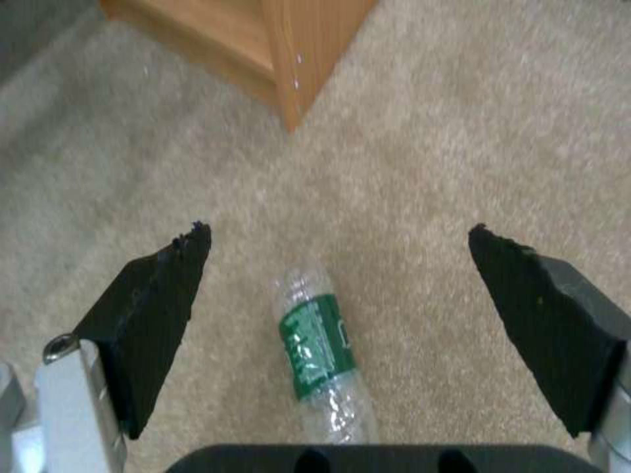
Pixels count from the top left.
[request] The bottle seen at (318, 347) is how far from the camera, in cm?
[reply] about 26.3cm
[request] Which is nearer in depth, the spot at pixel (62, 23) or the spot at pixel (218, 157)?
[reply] the spot at pixel (218, 157)
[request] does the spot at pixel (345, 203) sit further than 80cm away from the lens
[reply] no
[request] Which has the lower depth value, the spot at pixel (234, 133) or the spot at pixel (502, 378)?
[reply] the spot at pixel (502, 378)
